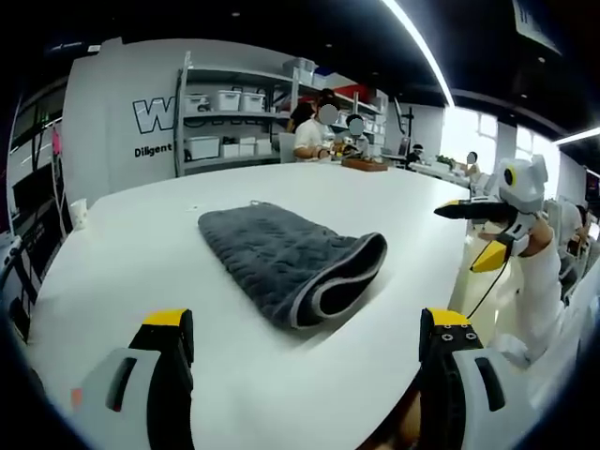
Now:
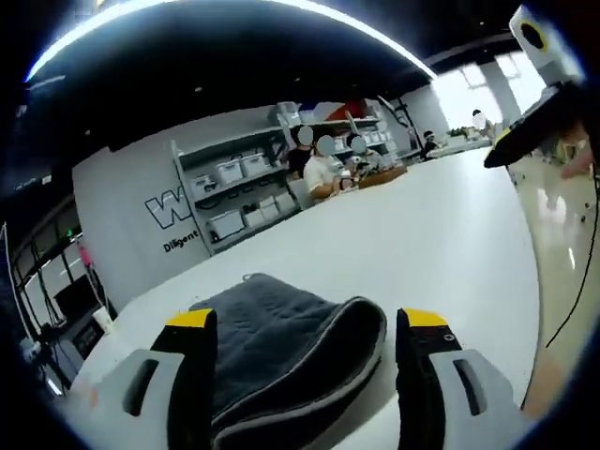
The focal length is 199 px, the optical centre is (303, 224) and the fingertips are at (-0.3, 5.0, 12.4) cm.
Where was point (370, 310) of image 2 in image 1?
[379, 242]
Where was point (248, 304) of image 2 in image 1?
[274, 222]
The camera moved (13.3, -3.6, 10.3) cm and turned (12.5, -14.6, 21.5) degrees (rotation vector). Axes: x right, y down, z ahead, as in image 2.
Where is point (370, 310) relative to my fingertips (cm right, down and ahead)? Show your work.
Same point in image 1: (379, 242)
Lens distortion: noticeable, but triangulation still works here
With the camera's turn undone = (379, 242) rotated by (-12.5, 14.6, -21.5) degrees = (458, 247)
Disparity in x = 458 − 370 = 88 px
Pixels from centre = 458 − 303 = 155 px
Depth = (focal length × move right − pixels from centre × move ahead) ÷ disparity = (199 × 13.3 − 155 × 10.3) ÷ 88 = (2646.7 − 1596.5) ÷ 88 = 1050.2 ÷ 88 = 11.9 cm
Right of the camera ≈ 4.5 cm
Down from the camera ≈ 5.7 cm
Offset = (right, down, depth) − fingertips = (4.5, 5.7, 11.9) − (-0.3, 5.0, 12.4) = (4.8, 0.7, -0.5) cm
Would closing now pinch that exact spot? maybe
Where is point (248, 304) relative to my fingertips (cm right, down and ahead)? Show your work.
Same point in image 1: (274, 222)
Lens distortion: small
With the camera's turn undone = (274, 222) rotated by (-12.5, 14.6, -21.5) degrees = (334, 267)
Disparity in x = 334 − 248 = 86 px
Pixels from centre = 334 − 303 = 31 px
Depth = (focal length × move right − pixels from centre × move ahead) ÷ disparity = (199 × 13.3 − 31 × 10.3) ÷ 86 = (2646.7 − 319.3) ÷ 86 = 2327.4 ÷ 86 = 27.1 cm
Right of the camera ≈ -8.1 cm
Down from the camera ≈ 11.8 cm
Offset = (right, down, depth) − fingertips = (-8.1, 11.8, 27.1) − (-0.3, 5.0, 12.4) = (-7.8, 6.8, 14.7) cm
Would closing now pinch that exact spot? no
